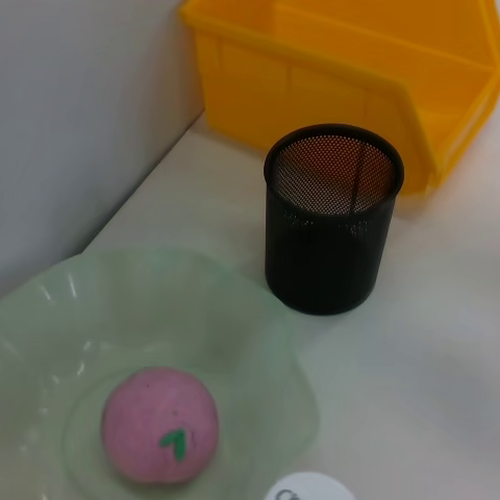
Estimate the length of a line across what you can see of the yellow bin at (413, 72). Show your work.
True size ≈ 23.2 cm
Opposite edges: (205, 96), (498, 96)
Size in the image = 498 − 205 = 293 px
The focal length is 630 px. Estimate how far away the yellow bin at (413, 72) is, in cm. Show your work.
Distance = focal length × true size / size in the image = 630 × 23.2 / 293 = 49.9 cm
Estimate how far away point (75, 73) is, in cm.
42.1
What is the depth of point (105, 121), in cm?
47.0
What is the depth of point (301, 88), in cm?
46.8
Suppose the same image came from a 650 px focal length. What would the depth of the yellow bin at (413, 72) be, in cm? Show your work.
Distance = focal length × true size / size in the image = 650 × 23.2 / 293 = 51.5 cm
